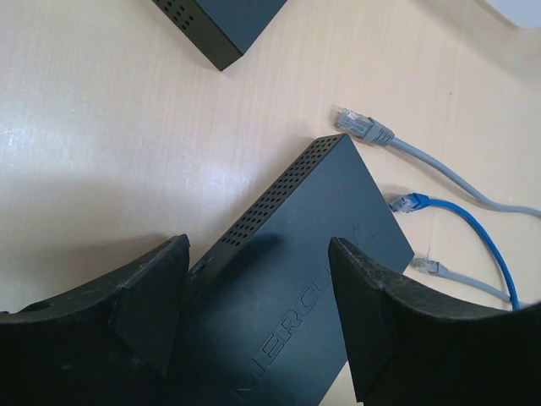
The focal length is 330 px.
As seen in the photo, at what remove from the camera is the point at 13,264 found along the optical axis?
123 mm

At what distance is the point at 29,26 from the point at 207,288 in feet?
0.40

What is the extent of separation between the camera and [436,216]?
10.74 inches

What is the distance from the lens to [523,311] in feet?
0.13

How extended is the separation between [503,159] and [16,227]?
15.67 inches

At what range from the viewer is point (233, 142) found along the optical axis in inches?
6.69

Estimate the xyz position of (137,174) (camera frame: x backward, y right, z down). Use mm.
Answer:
(-145, -60, -15)

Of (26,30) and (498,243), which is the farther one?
(498,243)

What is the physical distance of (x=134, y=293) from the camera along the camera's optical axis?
91 mm

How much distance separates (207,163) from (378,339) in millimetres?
113

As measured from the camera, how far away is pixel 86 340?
2.66 inches

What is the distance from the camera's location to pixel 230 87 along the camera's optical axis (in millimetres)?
167

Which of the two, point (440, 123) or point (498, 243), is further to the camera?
point (498, 243)

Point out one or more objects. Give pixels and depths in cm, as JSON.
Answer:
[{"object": "switch", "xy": [296, 254], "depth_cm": 16.4}]

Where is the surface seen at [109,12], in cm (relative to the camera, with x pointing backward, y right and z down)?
(-13.6, -6.8, -8.1)

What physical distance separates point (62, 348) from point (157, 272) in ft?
0.16

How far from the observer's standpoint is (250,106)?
174 mm

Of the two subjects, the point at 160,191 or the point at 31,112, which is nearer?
the point at 31,112
